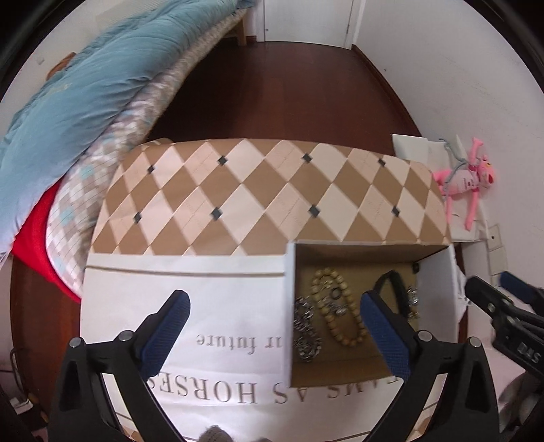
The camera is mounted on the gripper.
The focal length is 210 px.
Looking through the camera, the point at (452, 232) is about 0.506 m away.
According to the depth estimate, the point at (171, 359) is 0.187 m from the camera.
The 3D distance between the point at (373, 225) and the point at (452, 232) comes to 0.531 m.
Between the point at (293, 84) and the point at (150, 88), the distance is 0.986 m.
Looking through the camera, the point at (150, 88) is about 0.370 m away.
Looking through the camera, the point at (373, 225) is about 0.248 m away.
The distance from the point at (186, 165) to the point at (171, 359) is 0.262 m.
